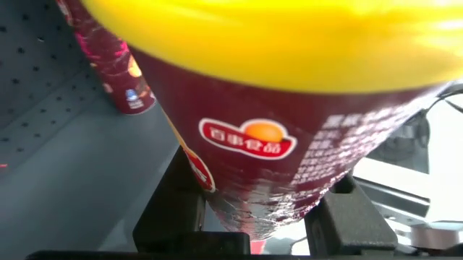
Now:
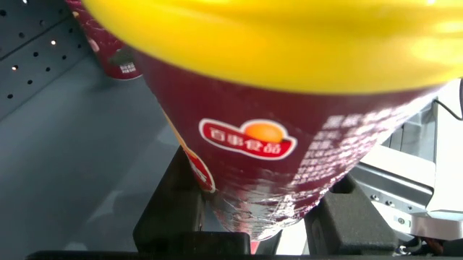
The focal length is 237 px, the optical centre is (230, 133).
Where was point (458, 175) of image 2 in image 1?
[453, 185]
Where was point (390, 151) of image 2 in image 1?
[386, 165]
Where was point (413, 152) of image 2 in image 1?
[408, 165]
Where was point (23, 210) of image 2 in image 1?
[48, 235]
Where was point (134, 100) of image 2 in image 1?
[143, 133]
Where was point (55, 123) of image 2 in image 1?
[74, 157]
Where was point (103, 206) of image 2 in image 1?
[117, 228]
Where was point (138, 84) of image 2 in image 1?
[145, 118]
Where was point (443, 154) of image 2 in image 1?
[437, 166]
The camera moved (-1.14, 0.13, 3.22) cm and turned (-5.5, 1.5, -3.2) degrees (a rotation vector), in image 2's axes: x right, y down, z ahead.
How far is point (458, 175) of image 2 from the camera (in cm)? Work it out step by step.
Match in image 1: (453, 185)
Lens distortion: small
With the camera's turn undone = (453, 185) rotated by (5.5, -1.5, 3.2) degrees = (435, 172)
Parallax in x = 435 - 458 = -23 px
Pixels from centre = 435 - 230 = 205 px
Depth = (focal length * move right - pixels from centre * move ahead) / parallax = (237 * (-1.14) - 205 * 3.22) / (-23) = (-270.18 - 660.1) / (-23) = -930.28 / (-23) = 40.4 cm
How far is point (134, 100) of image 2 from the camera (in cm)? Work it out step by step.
Match in image 1: (143, 133)
Lens distortion: small
With the camera's turn undone = (143, 133) rotated by (5.5, -1.5, 3.2) degrees = (136, 105)
Parallax in y = 105 - 100 = 5 px, too small to triangulate
Depth by eye ≈ 28.7 cm
